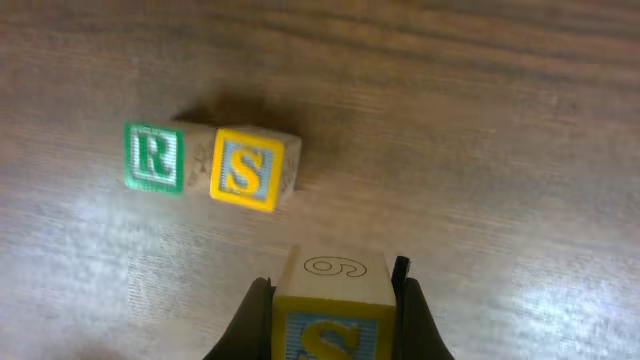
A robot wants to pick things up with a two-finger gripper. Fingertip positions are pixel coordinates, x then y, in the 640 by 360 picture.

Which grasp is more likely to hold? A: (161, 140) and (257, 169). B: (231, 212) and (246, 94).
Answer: B

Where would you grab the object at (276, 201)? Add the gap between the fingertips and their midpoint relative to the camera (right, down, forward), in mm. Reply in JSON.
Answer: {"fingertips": [[197, 170], [338, 156]], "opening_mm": 74, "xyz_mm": [-26, -7, 160]}

